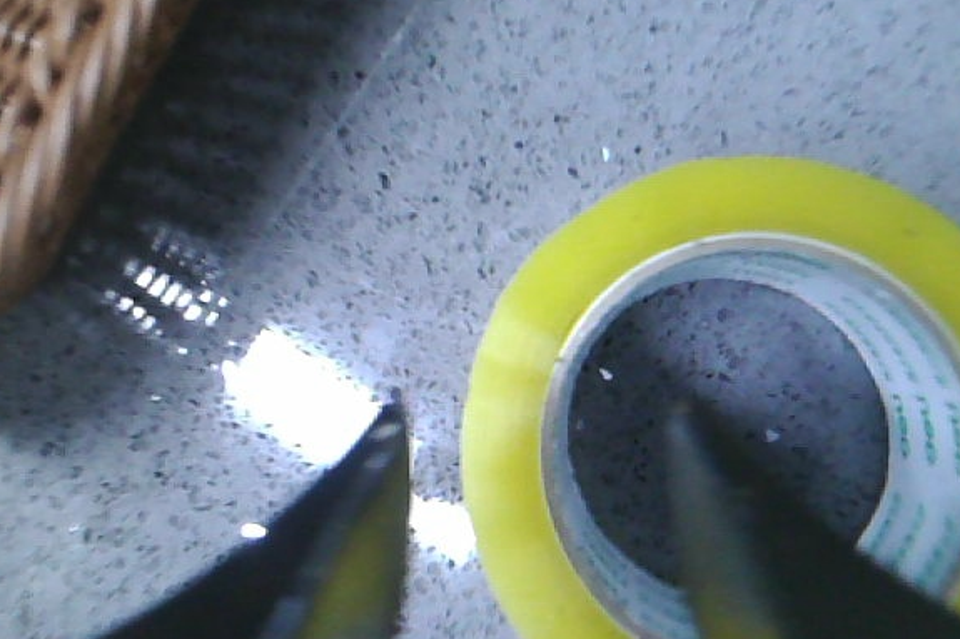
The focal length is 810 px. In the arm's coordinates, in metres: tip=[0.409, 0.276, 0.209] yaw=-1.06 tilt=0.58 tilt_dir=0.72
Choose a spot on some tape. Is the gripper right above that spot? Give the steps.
Tape: at (955, 347)
Spot straight below the gripper: (564, 448)
Gap right in the image ≈ 0.072 m
Gap up in the image ≈ 0.017 m
Image right, in the arm's axes = (cos(yaw), sin(yaw)) = (cos(-1.06), sin(-1.06)) = (0.489, -0.872)
Image up, in the arm's axes = (-sin(yaw), cos(yaw)) = (0.872, 0.489)
Move = gap right · image right + gap up · image up = 0.072 · (0.489, -0.872) + 0.017 · (0.872, 0.489) = (0.050, -0.054) m
Goal = tip + move = (0.409, 0.276) + (0.050, -0.054) = (0.459, 0.222) m
Length of the move = √(0.050² + (-0.054)²) = 0.074 m
Lined up (within 0.02 m)? 0.074 ≥ 0.02, so no
